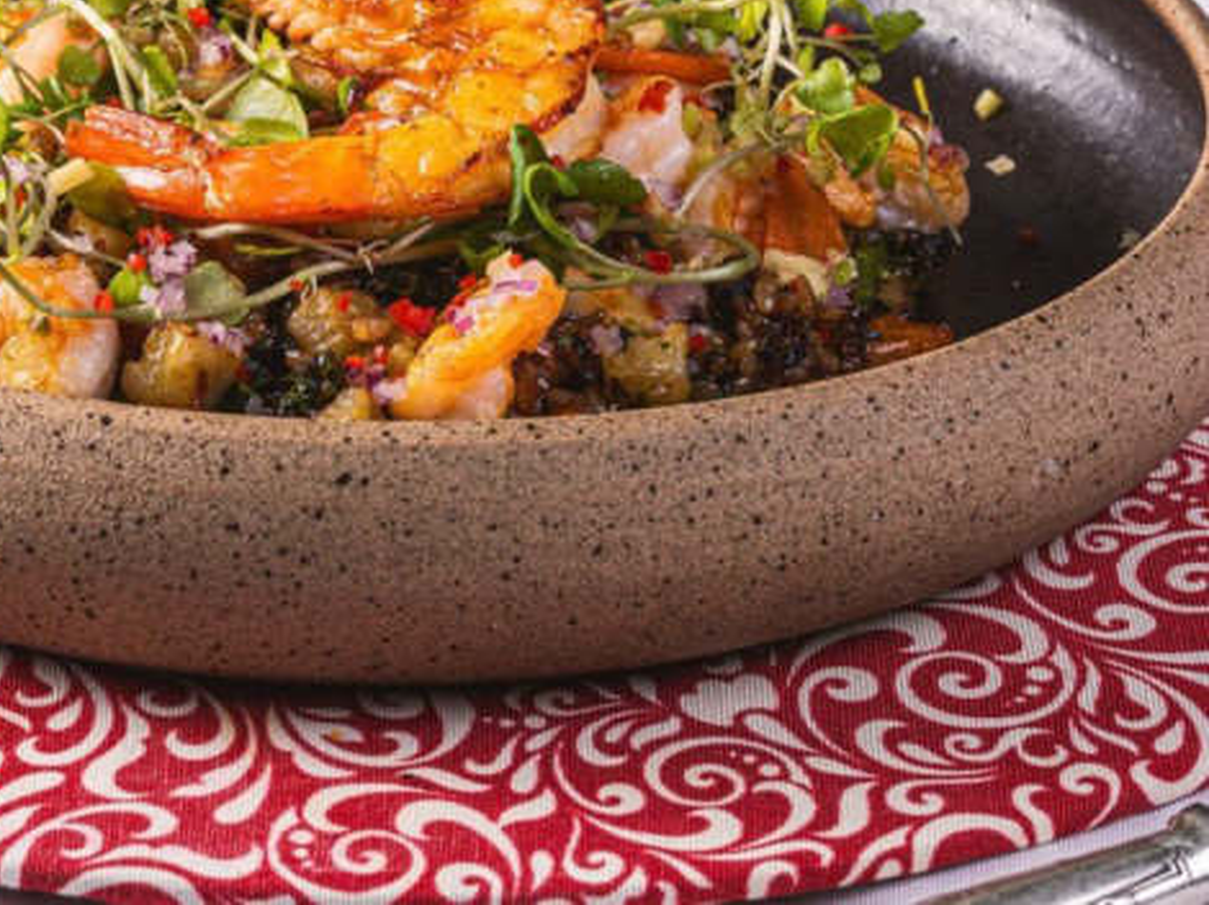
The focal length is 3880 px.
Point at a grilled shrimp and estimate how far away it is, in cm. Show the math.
Pixel: (381, 37)
Edges: (73, 129), (598, 47)
Size in the image = √((598 - 73)² + (129 - 47)²) = 531 px
Physical size ≈ 7.4 cm
Depth = focal length × physical size / size in the image = 3880 × 7.4 / 531 = 54.1 cm
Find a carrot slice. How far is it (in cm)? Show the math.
Pixel: (664, 65)
Edges: (595, 57), (729, 70)
Size in the image = √((729 - 595)² + (70 - 57)²) = 135 px
Physical size ≈ 2.0 cm
Depth = focal length × physical size / size in the image = 3880 × 2.0 / 135 = 57.5 cm
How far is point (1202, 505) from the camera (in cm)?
52.7
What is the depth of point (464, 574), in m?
0.460
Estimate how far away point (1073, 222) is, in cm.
58.0
